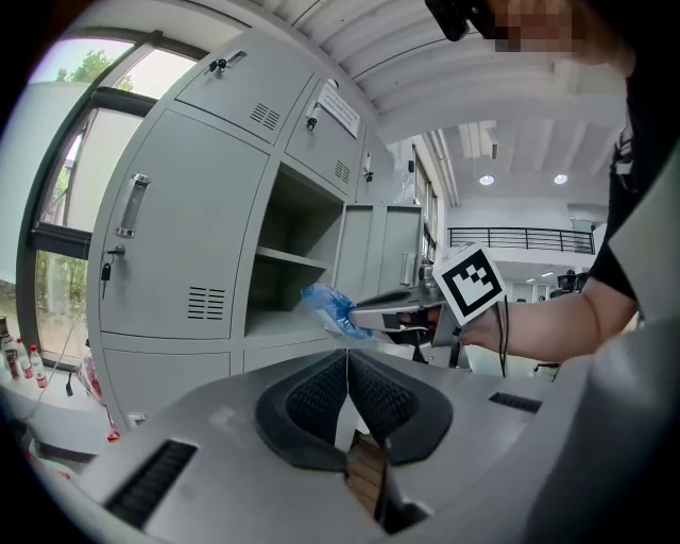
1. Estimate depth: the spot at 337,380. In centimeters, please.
That's 8.6 cm.
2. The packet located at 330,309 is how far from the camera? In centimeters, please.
That's 22.5 cm.
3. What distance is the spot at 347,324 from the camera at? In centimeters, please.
22.7 cm from the camera.
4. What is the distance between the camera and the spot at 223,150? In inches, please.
The spot at 223,150 sits about 9.2 in away.
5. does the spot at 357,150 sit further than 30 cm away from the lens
Yes.
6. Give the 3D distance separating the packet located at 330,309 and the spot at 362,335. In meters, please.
Just about 0.059 m.
